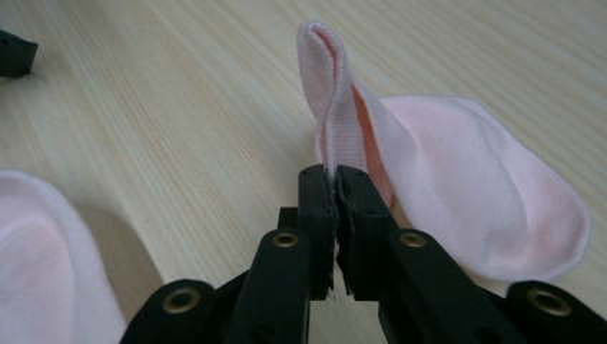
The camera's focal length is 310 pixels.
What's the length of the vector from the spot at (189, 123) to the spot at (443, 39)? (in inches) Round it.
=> ~6 in
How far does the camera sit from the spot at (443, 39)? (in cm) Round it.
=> ~18 cm
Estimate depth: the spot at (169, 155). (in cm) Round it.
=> ~14 cm
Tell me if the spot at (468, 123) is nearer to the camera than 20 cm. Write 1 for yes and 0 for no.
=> 1
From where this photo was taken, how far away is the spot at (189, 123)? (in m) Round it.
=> ~0.15 m
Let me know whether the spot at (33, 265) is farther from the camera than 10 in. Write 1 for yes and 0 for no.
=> 0
